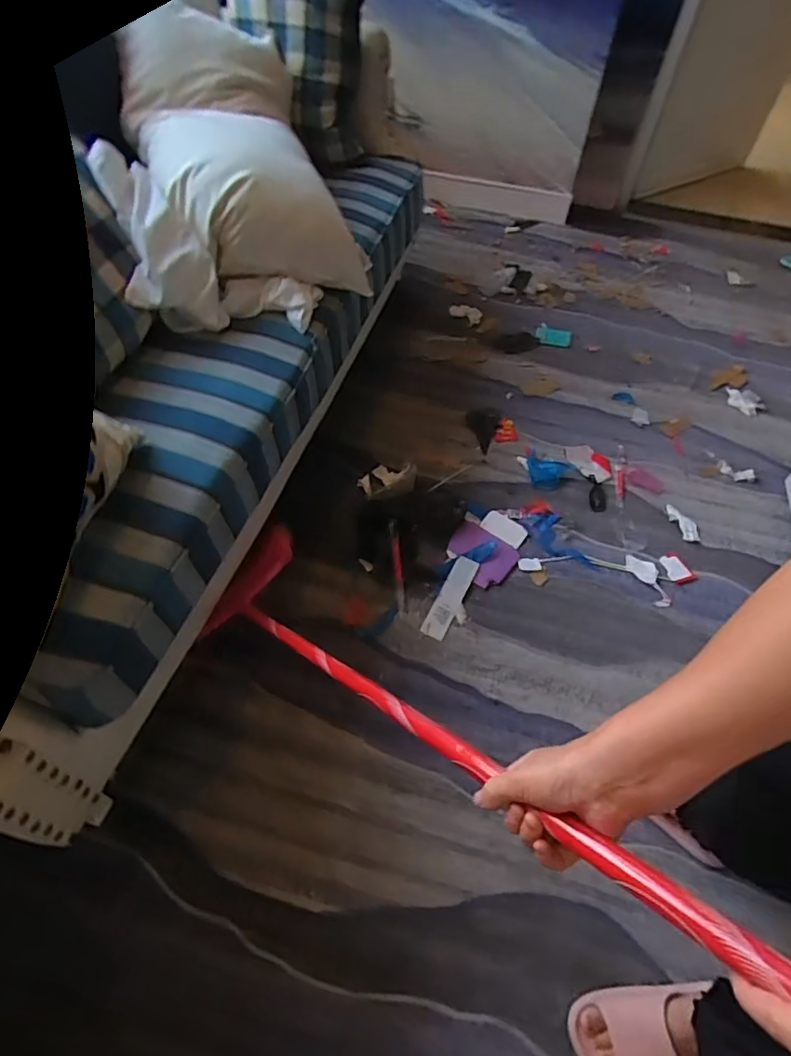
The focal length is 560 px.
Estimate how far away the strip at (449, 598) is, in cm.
114.2
